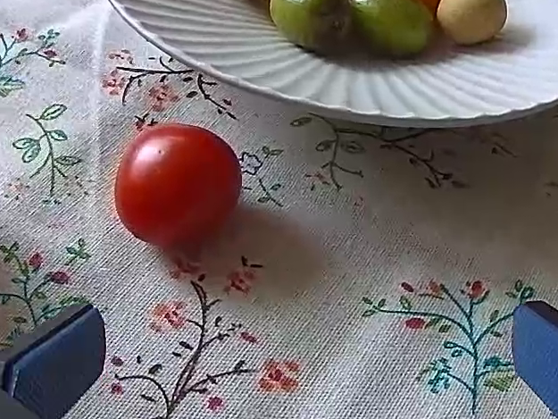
For the red tomato @ column 177, row 181 versus the green fruit @ column 395, row 24 in the camera frame, the vertical direction is down.
In the image, the red tomato @ column 177, row 181 is, relative to the green fruit @ column 395, row 24, on the left.
